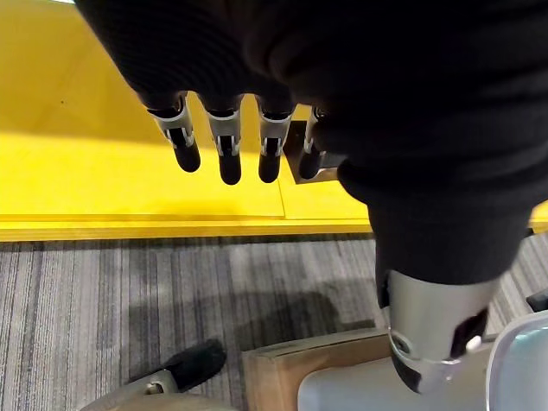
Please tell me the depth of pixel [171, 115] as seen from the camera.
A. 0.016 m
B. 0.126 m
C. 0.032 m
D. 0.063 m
B

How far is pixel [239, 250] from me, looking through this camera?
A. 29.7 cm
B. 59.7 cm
B

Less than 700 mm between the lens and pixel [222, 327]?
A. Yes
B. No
A

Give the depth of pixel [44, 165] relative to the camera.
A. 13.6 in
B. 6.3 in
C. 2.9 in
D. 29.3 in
A

